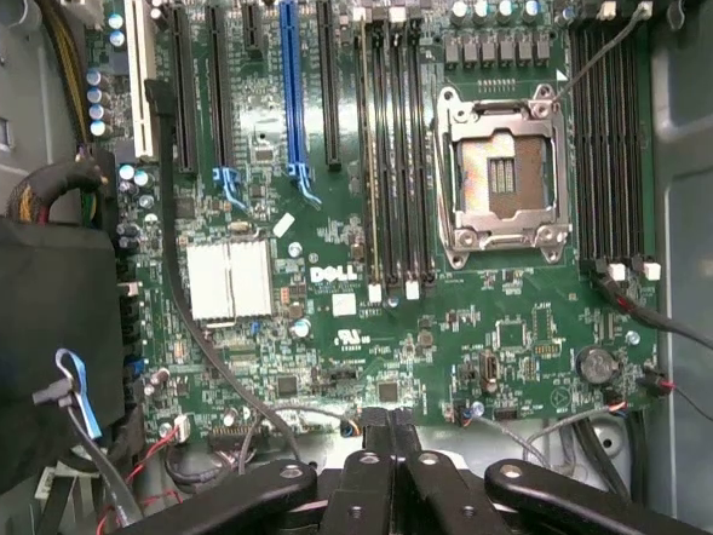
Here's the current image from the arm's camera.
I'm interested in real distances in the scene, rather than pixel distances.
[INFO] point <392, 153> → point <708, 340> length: 0.20 m
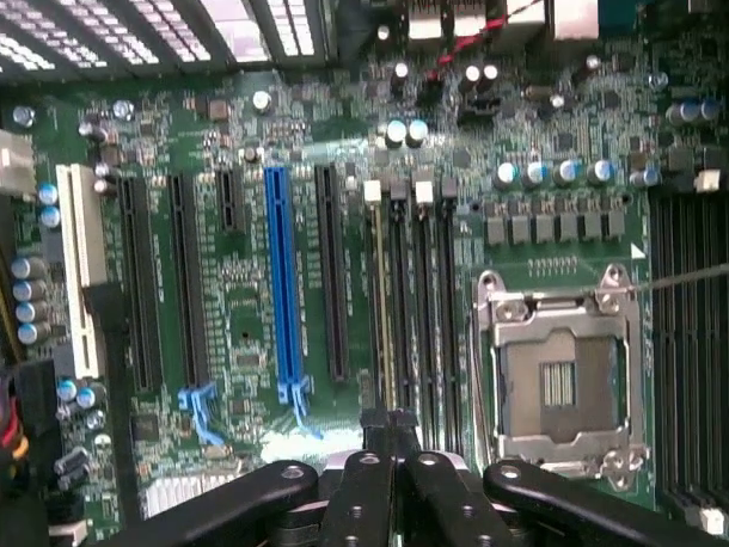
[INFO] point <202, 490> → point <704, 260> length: 0.24 m
